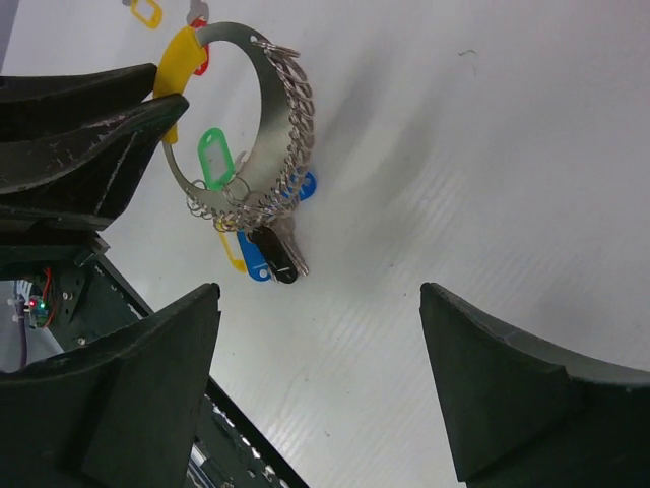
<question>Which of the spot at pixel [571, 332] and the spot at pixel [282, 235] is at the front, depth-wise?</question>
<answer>The spot at pixel [571, 332].</answer>
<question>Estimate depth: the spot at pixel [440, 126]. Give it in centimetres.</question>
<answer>24.3 cm.</answer>
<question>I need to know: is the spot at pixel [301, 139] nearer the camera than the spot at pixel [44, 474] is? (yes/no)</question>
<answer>No.</answer>
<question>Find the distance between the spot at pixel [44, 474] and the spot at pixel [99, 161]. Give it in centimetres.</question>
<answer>17.0 cm.</answer>
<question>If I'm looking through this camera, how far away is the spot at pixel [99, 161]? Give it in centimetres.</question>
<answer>19.5 cm.</answer>
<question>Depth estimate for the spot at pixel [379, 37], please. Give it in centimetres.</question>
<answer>26.4 cm.</answer>
